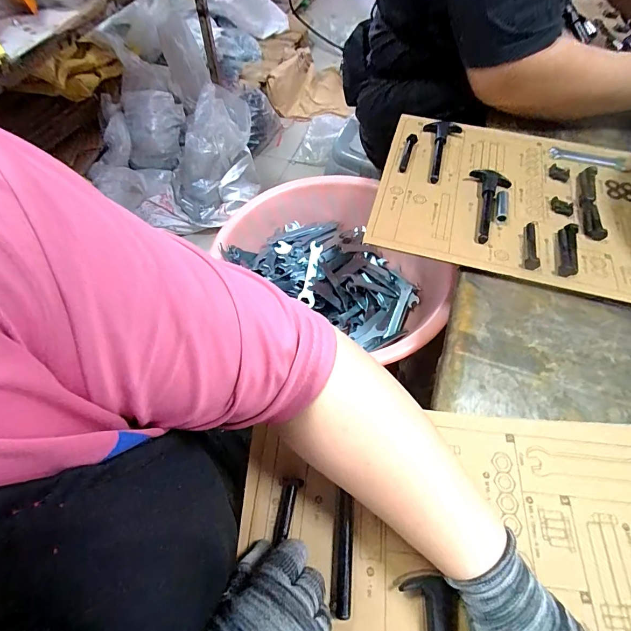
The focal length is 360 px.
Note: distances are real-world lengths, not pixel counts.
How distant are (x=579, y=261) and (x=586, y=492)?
10.68 inches

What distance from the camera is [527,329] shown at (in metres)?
0.404

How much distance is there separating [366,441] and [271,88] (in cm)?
209.3

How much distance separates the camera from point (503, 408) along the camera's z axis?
360 millimetres

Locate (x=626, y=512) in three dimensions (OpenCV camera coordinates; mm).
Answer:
(259, 164, 305)

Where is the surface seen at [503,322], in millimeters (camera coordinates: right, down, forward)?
(210, 7, 408)

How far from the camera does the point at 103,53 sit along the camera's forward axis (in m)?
1.506

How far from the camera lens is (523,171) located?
541 mm

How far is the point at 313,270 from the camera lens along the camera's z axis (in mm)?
599

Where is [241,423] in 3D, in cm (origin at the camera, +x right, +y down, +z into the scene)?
(-4.6, 6.7, 22.6)

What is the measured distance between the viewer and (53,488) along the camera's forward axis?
12.9 centimetres

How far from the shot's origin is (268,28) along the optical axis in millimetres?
2176

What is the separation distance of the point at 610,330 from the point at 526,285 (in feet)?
0.318

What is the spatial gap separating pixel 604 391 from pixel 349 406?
310mm

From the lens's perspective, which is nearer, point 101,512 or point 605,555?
point 101,512

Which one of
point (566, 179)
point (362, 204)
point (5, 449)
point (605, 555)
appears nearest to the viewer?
point (5, 449)

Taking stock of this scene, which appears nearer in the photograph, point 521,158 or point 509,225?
point 509,225

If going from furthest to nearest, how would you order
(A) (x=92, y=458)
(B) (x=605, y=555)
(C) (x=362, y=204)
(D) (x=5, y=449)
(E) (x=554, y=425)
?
(C) (x=362, y=204), (E) (x=554, y=425), (B) (x=605, y=555), (A) (x=92, y=458), (D) (x=5, y=449)

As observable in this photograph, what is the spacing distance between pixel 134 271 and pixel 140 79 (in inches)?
65.26

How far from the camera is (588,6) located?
2.955 ft

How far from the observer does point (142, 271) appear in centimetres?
15.0

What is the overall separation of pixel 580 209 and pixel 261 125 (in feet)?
4.956
